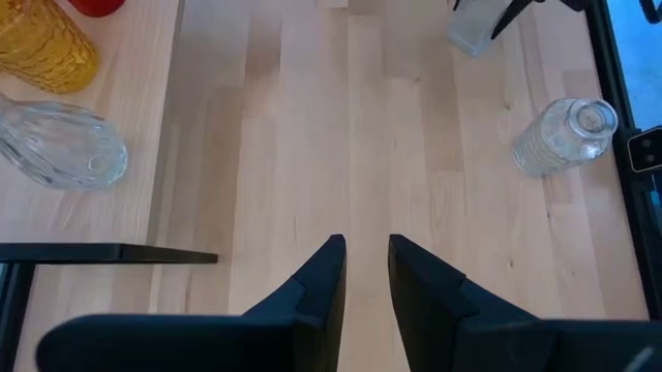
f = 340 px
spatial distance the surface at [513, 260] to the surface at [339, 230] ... 20 cm
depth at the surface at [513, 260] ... 39 cm
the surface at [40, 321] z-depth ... 38 cm
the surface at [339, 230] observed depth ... 40 cm
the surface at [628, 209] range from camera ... 40 cm
